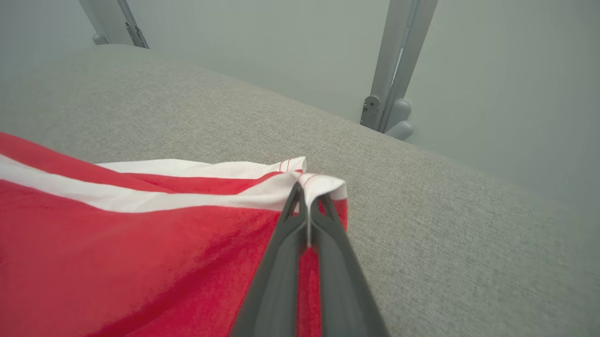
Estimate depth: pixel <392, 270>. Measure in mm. 121 millimeters
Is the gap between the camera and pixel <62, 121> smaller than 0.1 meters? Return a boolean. false
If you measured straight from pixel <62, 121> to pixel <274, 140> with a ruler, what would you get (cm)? 22.0 centimeters
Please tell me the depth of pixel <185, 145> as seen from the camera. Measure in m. 0.189 meters
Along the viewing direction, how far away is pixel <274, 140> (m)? 0.190 meters
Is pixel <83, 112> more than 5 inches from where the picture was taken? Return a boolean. true
